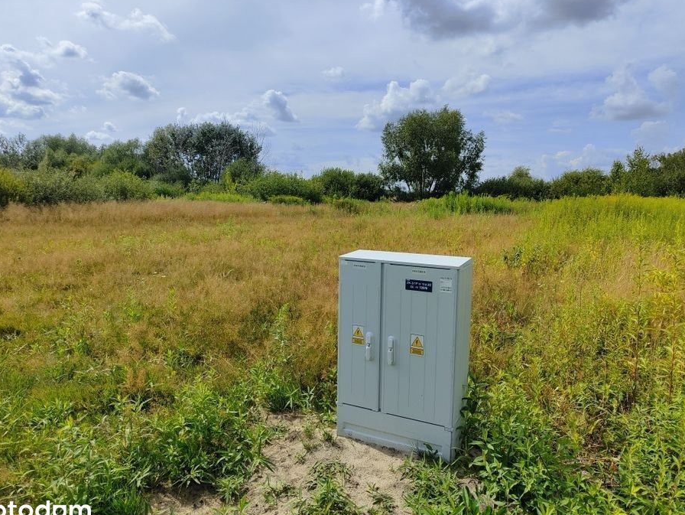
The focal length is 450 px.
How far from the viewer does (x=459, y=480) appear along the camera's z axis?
301cm

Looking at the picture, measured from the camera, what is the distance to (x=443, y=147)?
1442 inches

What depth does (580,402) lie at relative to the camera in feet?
12.2

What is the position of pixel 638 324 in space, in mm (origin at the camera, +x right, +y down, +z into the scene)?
(3069, 689, 4637)

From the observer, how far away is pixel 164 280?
24.8 feet

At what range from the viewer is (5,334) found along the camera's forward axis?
18.8 feet

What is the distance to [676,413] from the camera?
9.95 ft

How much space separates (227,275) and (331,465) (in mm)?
5161

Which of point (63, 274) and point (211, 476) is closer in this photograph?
point (211, 476)

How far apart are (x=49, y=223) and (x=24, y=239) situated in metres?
3.08

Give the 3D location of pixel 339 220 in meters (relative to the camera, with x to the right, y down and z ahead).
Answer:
(-0.12, -1.26, 15.37)

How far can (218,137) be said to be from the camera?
4560 cm

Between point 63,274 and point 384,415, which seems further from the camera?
point 63,274

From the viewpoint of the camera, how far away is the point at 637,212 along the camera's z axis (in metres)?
12.2

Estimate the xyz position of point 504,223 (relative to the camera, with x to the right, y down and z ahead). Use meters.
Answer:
(4.66, -0.97, 12.90)

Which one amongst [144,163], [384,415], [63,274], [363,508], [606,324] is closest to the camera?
[363,508]

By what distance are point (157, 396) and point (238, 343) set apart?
1.19 meters

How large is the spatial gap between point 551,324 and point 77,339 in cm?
557

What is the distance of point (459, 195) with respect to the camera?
19560mm

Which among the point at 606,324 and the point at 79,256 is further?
the point at 79,256

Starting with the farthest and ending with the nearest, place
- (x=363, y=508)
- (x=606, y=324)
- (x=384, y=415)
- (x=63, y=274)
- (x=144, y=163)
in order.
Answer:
1. (x=144, y=163)
2. (x=63, y=274)
3. (x=606, y=324)
4. (x=384, y=415)
5. (x=363, y=508)

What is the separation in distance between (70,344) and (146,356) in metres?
1.01

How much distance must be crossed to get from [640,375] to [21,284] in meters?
8.74
